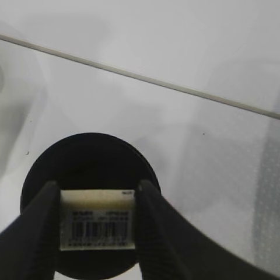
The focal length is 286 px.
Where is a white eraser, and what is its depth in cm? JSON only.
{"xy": [98, 220], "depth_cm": 11.0}
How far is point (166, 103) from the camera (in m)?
0.294
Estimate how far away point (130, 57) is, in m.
0.312
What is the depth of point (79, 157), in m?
0.186
